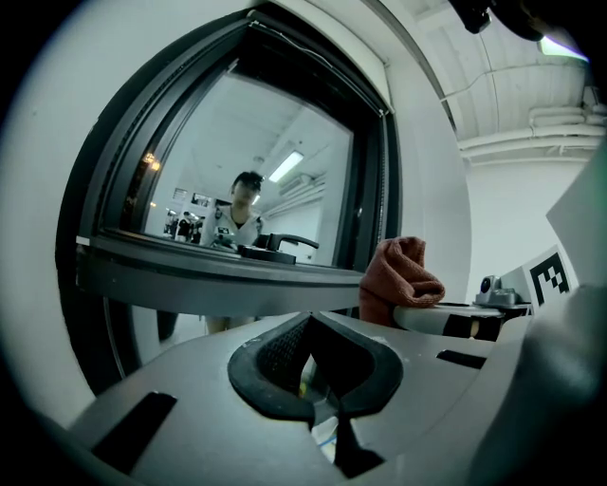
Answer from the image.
<question>Depth of the point at (272, 260) from the viewer?
A: 422mm
B: 288mm
C: 134mm
D: 196mm</question>
<answer>B</answer>
<question>Of the cloth at pixel (398, 280) and the point at (322, 154), which sits deeper in the scene?
A: the point at (322, 154)
B: the cloth at pixel (398, 280)</question>
<answer>A</answer>
<question>For this photo, is the point at (317, 140) or the point at (321, 228) closer to the camera?
A: the point at (321, 228)
B: the point at (317, 140)</question>
<answer>A</answer>
